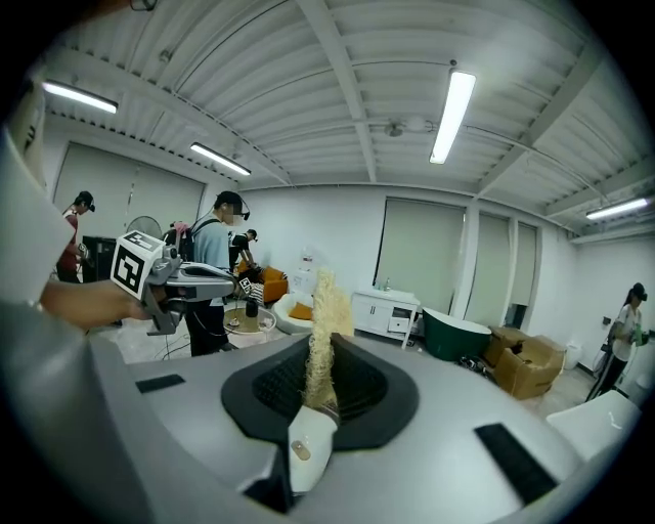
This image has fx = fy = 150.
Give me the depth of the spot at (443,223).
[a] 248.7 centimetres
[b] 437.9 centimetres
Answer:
a
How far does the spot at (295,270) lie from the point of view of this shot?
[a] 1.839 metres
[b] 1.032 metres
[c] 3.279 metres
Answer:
c
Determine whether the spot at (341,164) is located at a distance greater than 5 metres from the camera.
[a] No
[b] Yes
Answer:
a
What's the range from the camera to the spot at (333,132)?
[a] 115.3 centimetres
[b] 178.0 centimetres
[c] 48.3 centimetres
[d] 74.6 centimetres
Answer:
b
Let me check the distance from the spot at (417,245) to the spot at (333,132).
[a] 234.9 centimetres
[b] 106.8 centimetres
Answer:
a
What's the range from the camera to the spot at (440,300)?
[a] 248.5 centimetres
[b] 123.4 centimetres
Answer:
a
